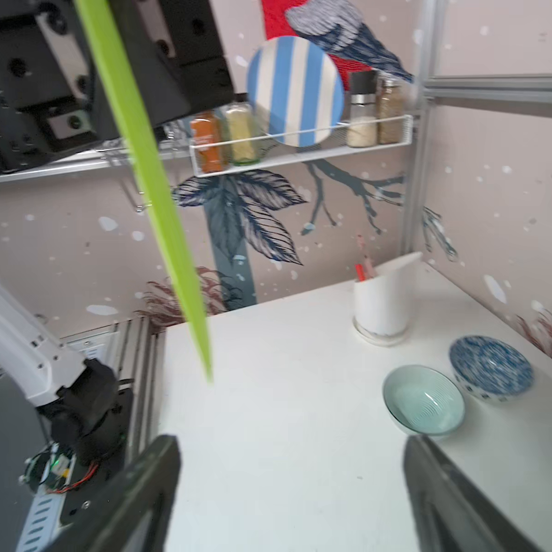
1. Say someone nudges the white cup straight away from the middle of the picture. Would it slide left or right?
Right
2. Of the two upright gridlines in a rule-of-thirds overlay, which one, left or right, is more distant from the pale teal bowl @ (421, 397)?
Left
